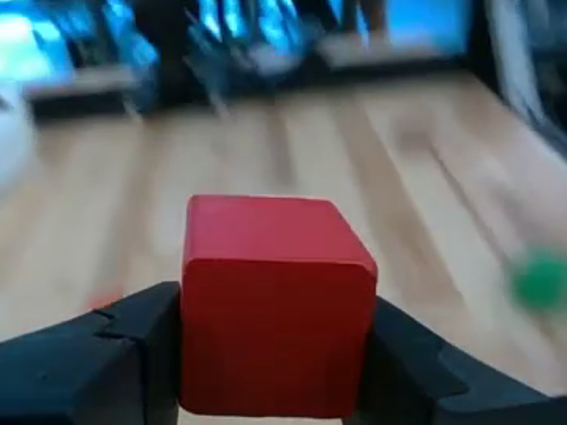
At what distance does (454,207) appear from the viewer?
1.416 ft

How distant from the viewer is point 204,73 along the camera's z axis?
63.8 cm

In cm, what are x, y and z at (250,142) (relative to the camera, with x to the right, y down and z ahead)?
(-3.7, -7.3, 54.4)

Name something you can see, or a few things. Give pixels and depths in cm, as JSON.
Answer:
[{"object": "red block", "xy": [277, 326], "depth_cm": 8.1}]

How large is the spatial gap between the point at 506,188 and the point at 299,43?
0.320 m

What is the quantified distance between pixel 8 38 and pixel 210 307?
13.847 feet

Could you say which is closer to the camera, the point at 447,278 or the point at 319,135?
the point at 447,278

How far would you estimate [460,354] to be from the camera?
77 mm

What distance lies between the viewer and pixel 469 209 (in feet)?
1.405

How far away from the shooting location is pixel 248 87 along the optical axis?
645 millimetres

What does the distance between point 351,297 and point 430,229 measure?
34.2 centimetres

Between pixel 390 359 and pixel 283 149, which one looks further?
pixel 283 149

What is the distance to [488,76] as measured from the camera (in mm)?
641

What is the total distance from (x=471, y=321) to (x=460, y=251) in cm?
6.8

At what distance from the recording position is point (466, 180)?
0.464 metres

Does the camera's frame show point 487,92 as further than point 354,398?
Yes

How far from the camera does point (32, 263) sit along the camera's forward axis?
39.4 centimetres

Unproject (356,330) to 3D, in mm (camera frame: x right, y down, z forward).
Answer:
(11, 19, 85)
